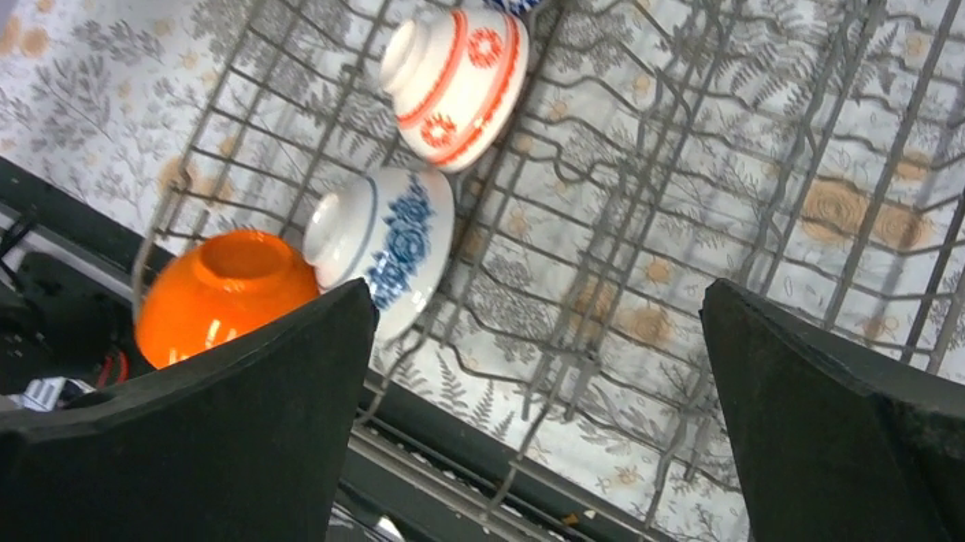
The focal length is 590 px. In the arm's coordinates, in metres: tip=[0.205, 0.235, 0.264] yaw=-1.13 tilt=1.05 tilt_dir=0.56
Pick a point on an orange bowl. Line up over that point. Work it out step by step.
Orange bowl: at (241, 281)
Going straight down, the gripper lands at: (624, 307)
Error right in the image ≈ -0.214 m
Error up in the image ≈ 0.016 m
Image right, in the arm's axes = (cos(yaw), sin(yaw)) = (cos(-1.13), sin(-1.13)) = (0.427, -0.904)
Image up, in the arm's axes = (-sin(yaw), cos(yaw)) = (0.904, 0.427)
Move = error right * image right + error up * image up = -0.214 * (0.427, -0.904) + 0.016 * (0.904, 0.427) = (-0.077, 0.200) m
Target = tip + move = (0.205, 0.235) + (-0.077, 0.200) = (0.128, 0.435) m
Length of the move = sqrt((-0.077)^2 + 0.200^2) = 0.214 m
Lined up before the move (within 0.02 m)? 0.214 >= 0.02, so no
